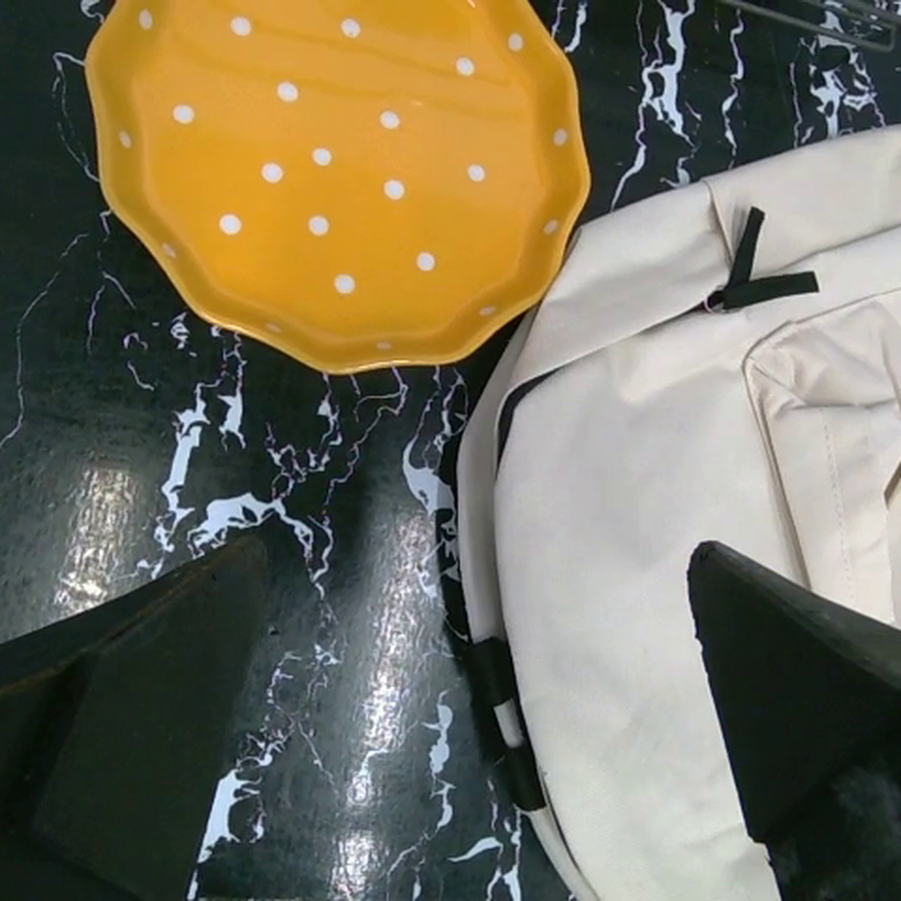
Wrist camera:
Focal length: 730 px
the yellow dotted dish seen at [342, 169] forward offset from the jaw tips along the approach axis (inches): 8.0
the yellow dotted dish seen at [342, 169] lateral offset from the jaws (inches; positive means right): -2.3
